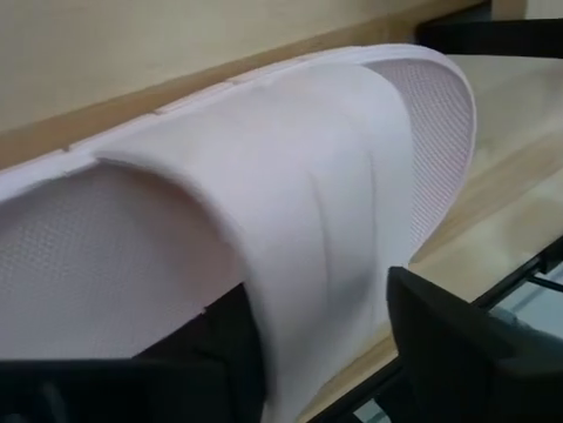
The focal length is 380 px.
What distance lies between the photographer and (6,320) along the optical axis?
10.8 cm

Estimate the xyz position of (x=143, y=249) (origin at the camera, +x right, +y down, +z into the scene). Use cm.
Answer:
(-4.1, 1.1, 11.6)

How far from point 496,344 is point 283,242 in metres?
0.048

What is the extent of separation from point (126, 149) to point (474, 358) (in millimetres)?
89

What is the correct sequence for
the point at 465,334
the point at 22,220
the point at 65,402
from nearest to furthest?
1. the point at 65,402
2. the point at 465,334
3. the point at 22,220

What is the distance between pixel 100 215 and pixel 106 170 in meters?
0.013

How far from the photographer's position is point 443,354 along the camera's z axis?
71 mm

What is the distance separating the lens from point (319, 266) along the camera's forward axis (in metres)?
0.099

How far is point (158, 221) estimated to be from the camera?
11.4 cm

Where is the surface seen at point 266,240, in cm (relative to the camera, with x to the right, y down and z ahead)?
(-0.3, 0.7, 8.7)

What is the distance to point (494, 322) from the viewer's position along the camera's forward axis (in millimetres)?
68

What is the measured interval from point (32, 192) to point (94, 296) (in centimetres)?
3.7

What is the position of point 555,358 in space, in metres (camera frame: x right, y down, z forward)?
(0.041, 0.022, 0.055)

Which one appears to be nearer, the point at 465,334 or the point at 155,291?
the point at 465,334

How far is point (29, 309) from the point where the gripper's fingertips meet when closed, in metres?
0.086

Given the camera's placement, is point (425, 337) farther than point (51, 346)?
No

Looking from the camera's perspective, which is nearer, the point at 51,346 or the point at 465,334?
the point at 465,334

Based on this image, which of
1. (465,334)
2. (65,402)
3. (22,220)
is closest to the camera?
(65,402)

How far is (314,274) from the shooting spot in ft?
0.322

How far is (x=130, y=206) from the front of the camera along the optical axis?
0.355 ft

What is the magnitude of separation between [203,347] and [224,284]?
2.80 inches

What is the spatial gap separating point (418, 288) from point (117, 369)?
69mm

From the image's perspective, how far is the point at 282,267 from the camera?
0.090 metres

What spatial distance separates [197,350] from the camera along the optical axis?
0.197ft

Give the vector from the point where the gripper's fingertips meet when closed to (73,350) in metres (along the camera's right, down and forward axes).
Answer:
(-0.082, 0.024, 0.015)
